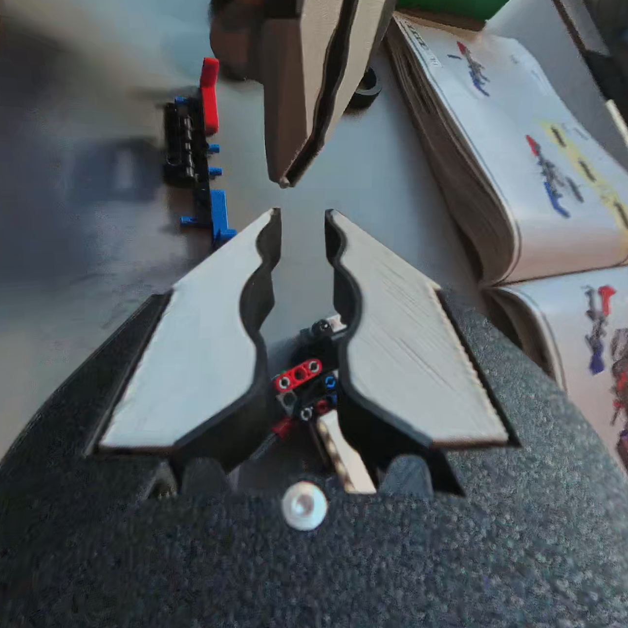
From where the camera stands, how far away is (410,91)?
0.29m

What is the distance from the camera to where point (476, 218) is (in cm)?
26.4

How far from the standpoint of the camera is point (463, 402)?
0.241ft

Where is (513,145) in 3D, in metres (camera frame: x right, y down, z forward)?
(0.150, -0.128, 0.280)

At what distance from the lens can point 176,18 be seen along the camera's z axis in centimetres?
23.5

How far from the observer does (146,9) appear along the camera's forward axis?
0.23 m

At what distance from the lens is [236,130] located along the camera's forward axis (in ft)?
0.76

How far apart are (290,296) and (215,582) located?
0.17 metres

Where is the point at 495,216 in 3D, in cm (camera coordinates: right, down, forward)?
(11.8, -6.5, 24.9)

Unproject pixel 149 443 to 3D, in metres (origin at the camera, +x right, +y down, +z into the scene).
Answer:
(-0.026, 0.020, 0.067)

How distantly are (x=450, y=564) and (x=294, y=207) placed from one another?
207 millimetres

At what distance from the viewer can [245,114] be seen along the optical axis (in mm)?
237

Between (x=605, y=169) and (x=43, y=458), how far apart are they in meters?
0.42

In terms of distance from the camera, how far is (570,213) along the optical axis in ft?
0.89

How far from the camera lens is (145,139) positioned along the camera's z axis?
0.21 m
